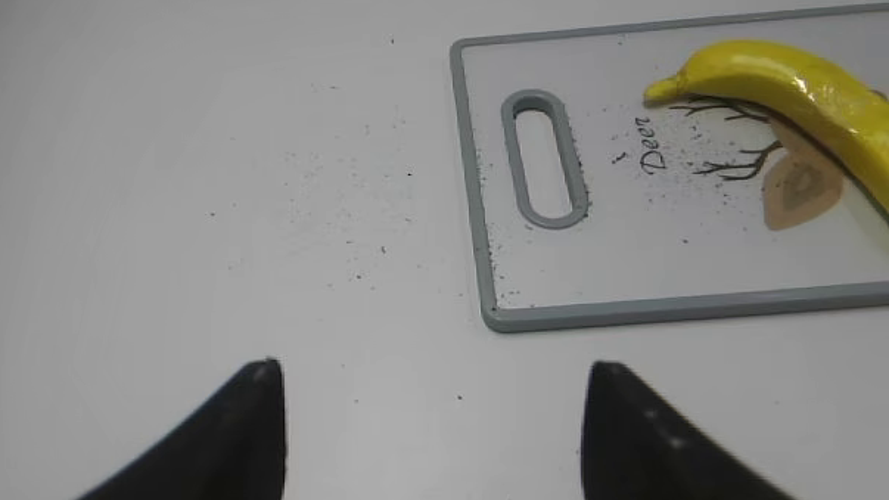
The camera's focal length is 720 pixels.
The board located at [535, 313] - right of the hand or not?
yes
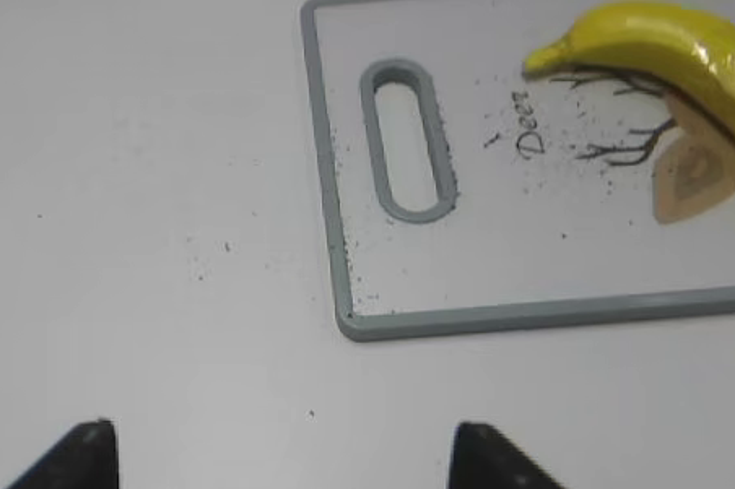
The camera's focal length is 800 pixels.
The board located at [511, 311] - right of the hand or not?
yes
